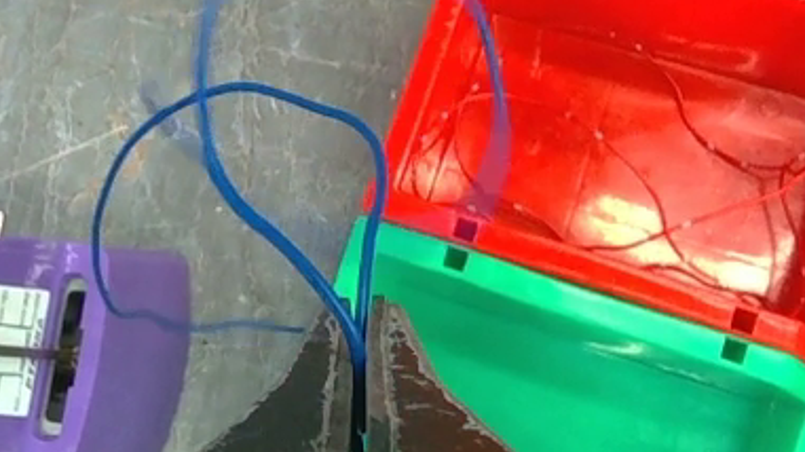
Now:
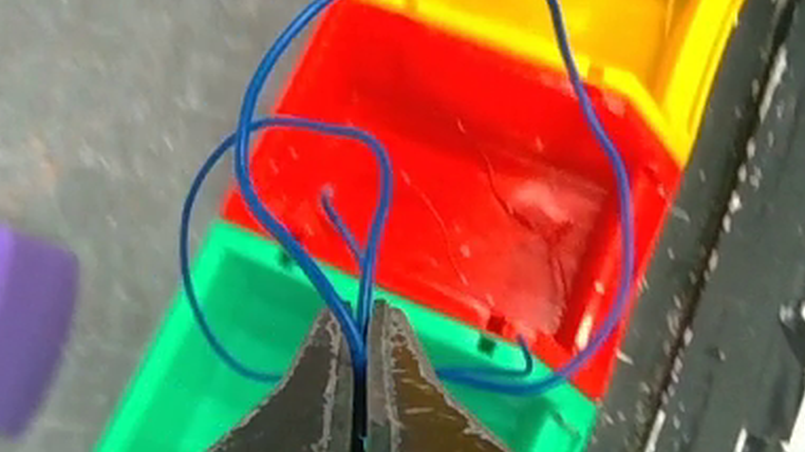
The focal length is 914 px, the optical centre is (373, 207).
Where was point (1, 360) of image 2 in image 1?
[114, 403]
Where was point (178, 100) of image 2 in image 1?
[277, 48]
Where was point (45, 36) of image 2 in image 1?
out of view
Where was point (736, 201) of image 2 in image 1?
out of view
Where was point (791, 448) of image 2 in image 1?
out of view
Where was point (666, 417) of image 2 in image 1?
out of view
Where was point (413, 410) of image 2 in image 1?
on the gripper
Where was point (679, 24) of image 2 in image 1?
out of view
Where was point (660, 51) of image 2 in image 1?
out of view
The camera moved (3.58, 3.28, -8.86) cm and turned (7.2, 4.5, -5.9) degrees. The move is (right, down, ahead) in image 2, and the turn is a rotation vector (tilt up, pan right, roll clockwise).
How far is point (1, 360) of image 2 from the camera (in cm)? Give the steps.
Same point in image 1: (114, 403)
Lens distortion: small
Without the rotation = (114, 403) rotated by (-7.2, -4.5, 5.9) degrees = (-2, 500)
Disparity in y = 500 − 360 = 140 px
Pixels from centre = 500 − 207 = 293 px
Depth = (focal length × move down − pixels from centre × move ahead) / disparity = (914 × 3.28 − 293 × (-8.86)) / 140 = (2997.92 − (-2595.98)) / 140 = 5593.9 / 140 = 40.0 cm
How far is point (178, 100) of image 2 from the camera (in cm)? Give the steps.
Same point in image 1: (277, 48)
Lens distortion: small
Without the rotation = (277, 48) rotated by (-7.2, -4.5, 5.9) degrees = (217, 151)
Disparity in y = 151 − 100 = 51 px
Pixels from centre = 151 − 207 = -56 px
Depth = (focal length × move down − pixels from centre × move ahead) / disparity = (914 × 3.28 − (-56) × (-8.86)) / 51 = (2997.92 − 496.16) / 51 = 2501.76 / 51 = 49.1 cm
